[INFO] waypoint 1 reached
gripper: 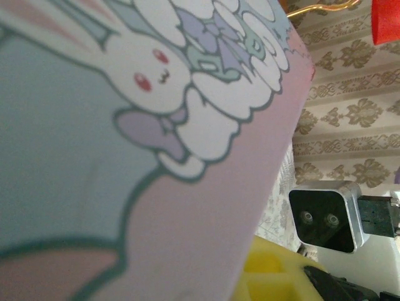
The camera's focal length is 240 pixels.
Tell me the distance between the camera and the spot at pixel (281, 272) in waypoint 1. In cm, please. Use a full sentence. The spot at pixel (281, 272) in waypoint 1 sits 6.2 cm from the camera.
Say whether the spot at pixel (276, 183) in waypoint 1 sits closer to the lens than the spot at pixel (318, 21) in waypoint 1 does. yep
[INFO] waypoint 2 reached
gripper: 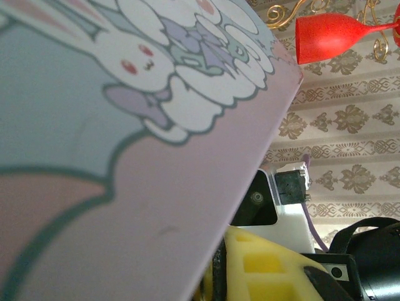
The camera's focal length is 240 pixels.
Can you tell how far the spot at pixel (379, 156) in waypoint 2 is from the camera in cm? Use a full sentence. Relative to the camera, the spot at pixel (379, 156) in waypoint 2 sits at a depth of 54.8 cm.
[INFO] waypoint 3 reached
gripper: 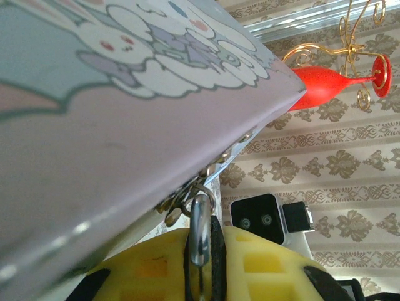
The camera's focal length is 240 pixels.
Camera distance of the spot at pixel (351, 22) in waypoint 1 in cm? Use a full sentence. Seen from the camera, the spot at pixel (351, 22) in waypoint 1 lies at a depth of 57.7 cm.
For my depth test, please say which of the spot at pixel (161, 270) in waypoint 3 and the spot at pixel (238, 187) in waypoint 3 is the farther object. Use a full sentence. Between the spot at pixel (238, 187) in waypoint 3 and the spot at pixel (161, 270) in waypoint 3, the one that lies farther from the camera is the spot at pixel (238, 187) in waypoint 3.
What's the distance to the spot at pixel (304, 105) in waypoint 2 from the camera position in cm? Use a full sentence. From the lens, the spot at pixel (304, 105) in waypoint 2 is about 60.5 cm away.
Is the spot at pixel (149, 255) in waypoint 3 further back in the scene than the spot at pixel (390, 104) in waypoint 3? nope
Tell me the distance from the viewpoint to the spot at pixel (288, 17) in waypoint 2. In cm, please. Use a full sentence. The distance between the lens and the spot at pixel (288, 17) in waypoint 2 is 50.6 cm.
